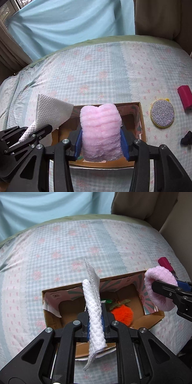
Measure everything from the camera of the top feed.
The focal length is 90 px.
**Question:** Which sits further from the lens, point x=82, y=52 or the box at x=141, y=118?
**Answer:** point x=82, y=52

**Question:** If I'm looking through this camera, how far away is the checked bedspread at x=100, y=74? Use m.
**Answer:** 0.418 m

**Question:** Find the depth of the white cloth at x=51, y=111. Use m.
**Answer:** 0.168 m

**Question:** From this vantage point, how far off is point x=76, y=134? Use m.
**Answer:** 0.087 m

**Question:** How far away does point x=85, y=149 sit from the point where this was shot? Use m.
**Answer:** 0.088 m

